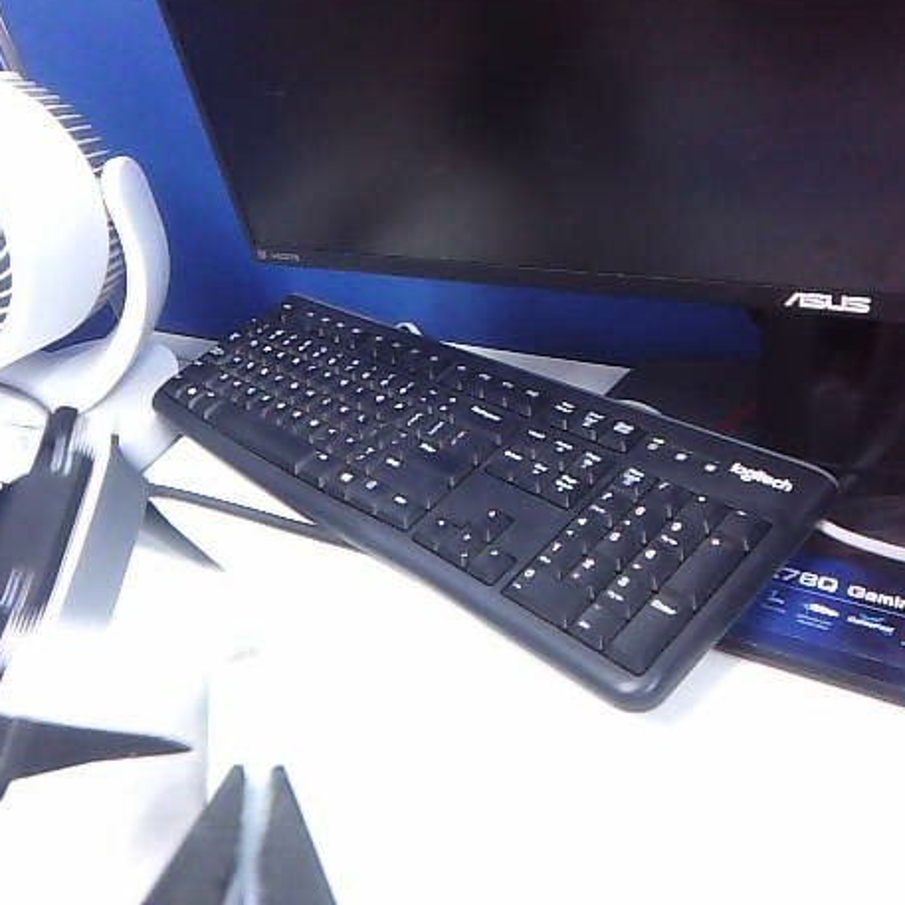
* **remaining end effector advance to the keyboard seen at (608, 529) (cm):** 28.7
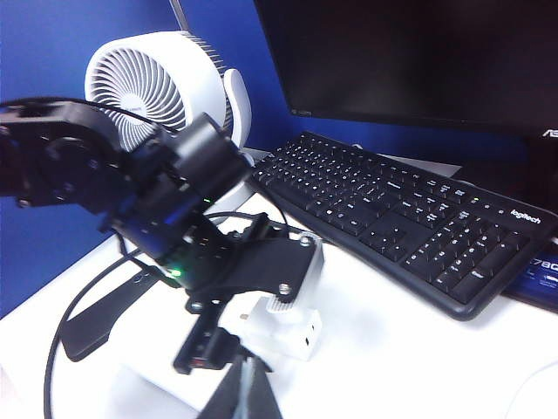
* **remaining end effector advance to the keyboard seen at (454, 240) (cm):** 28.0
